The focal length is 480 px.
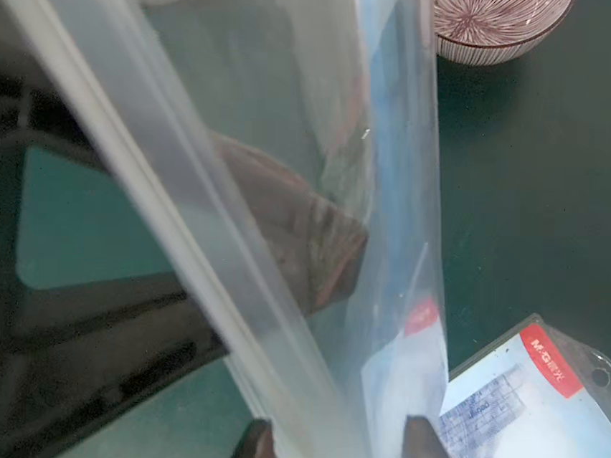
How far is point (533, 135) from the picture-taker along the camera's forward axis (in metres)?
0.318

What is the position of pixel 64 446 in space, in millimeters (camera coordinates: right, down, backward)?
(-38, 31, -82)

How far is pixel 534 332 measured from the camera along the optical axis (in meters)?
0.280

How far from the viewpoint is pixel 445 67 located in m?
0.342

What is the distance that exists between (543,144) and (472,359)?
143 millimetres

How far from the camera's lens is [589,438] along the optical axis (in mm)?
259

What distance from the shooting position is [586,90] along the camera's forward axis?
0.324 metres

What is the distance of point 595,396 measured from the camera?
265 millimetres

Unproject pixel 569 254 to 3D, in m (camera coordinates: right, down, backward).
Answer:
(0.163, 0.013, -0.293)

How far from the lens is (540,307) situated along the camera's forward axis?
286 mm

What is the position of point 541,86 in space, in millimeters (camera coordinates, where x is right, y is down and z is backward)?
(169, -96, -329)

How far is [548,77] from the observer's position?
330 mm

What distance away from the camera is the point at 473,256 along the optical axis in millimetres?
300
